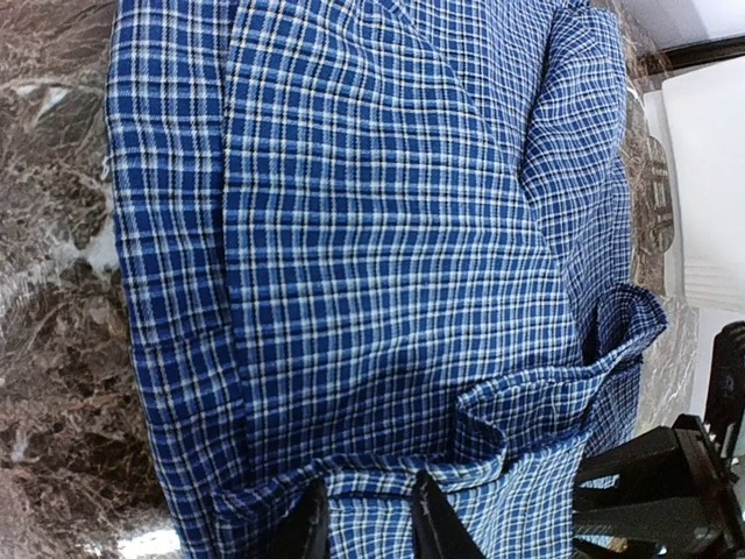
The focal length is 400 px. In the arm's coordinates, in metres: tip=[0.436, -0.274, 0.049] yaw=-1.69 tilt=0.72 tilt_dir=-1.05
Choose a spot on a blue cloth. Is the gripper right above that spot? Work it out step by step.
Blue cloth: at (370, 192)
Where the gripper would land: (355, 481)
Gap right in the picture ≈ 0.011 m
Gap up in the picture ≈ 0.078 m
Picture right, in the arm's axes = (cos(yaw), sin(yaw)) = (cos(-1.69), sin(-1.69)) = (-0.119, -0.993)
Picture up, in the arm's axes = (-sin(yaw), cos(yaw)) = (0.993, -0.119)
Move = gap right * picture right + gap up * picture up = 0.011 * (-0.119, -0.993) + 0.078 * (0.993, -0.119) = (0.076, -0.020) m
Goal = tip + move = (0.436, -0.274) + (0.076, -0.020) = (0.512, -0.294) m
Length of the move = sqrt(0.076^2 + (-0.020)^2) = 0.079 m
Lined up (within 0.02 m)? 0.079 >= 0.02, so no
